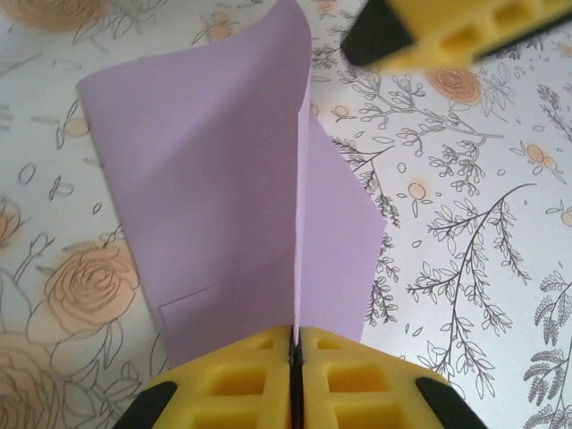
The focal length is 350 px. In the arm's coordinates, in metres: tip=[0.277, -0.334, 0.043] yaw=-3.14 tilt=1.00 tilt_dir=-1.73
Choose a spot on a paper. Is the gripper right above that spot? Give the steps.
Paper: pixel (229, 180)
Spot straight below the gripper: (276, 356)
Gap right in the picture ≈ -0.021 m
Gap up in the picture ≈ 0.064 m
Picture right, in the arm's axes = (cos(yaw), sin(yaw)) = (cos(-3.14), sin(-3.14)) = (-1.000, -0.002)
Picture up, in the arm's axes = (-sin(yaw), cos(yaw)) = (0.002, -1.000)
Move = gap right × picture right + gap up × picture up = -0.021 × (-1.000, -0.002) + 0.064 × (0.002, -1.000) = (0.021, -0.064) m
New position = tip + move = (0.277, -0.334) + (0.021, -0.064) = (0.298, -0.398) m
Length of the move = √(0.021² + (-0.064)²) = 0.067 m
Lined up (within 0.02 m)? 0.067 ≥ 0.02, so no
